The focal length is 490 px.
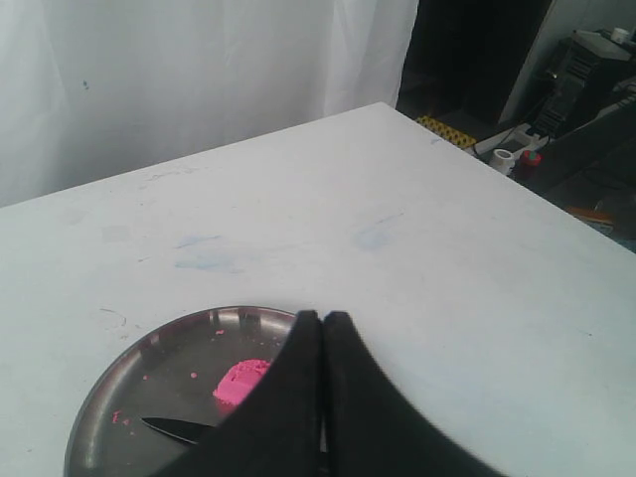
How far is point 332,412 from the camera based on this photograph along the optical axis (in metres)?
0.08

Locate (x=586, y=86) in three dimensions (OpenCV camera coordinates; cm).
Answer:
(130.6, -62.5, 238.8)

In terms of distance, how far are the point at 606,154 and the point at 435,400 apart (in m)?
2.59

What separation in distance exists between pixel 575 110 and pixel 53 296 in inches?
101.80

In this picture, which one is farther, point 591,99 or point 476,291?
point 591,99

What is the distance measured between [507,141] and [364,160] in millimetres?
1941

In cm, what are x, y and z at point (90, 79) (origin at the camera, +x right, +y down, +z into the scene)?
(-31.9, -19.4, 69.6)

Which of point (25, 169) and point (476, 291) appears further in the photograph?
point (25, 169)

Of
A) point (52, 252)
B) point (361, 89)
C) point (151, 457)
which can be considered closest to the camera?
point (151, 457)

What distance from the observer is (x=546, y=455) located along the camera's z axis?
0.44 meters

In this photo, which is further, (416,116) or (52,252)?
(416,116)

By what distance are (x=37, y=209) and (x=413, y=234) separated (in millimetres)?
492

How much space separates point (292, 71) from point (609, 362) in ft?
2.21

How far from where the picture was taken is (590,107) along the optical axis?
2.52 meters

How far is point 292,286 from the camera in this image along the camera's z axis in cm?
55.8

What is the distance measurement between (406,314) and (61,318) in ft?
1.19

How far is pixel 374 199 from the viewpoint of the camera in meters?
0.72

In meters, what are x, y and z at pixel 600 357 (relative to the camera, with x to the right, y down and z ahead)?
(0.311, 0.154, 0.541)

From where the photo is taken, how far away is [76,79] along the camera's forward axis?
0.68m

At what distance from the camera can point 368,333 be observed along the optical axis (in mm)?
521

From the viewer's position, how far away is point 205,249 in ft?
1.93

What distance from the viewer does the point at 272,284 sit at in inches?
21.91

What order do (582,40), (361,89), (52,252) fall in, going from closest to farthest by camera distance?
(52,252) → (361,89) → (582,40)
